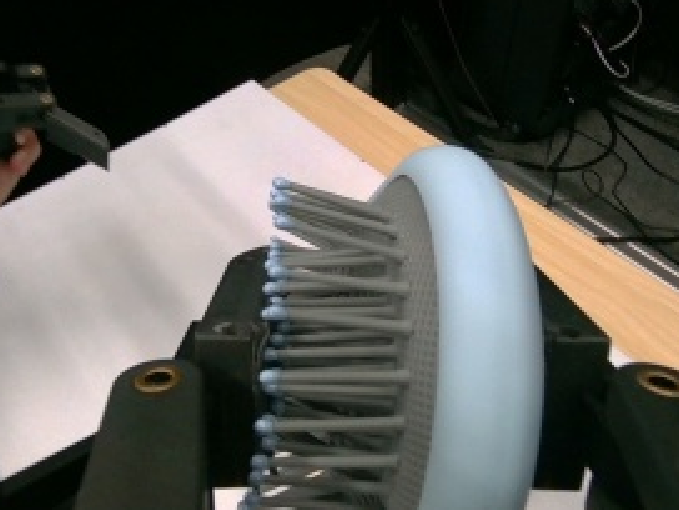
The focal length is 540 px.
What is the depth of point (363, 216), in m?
0.087
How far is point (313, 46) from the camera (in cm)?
147.6
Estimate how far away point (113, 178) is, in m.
0.569
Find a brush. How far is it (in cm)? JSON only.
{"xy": [398, 428], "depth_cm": 7.2}
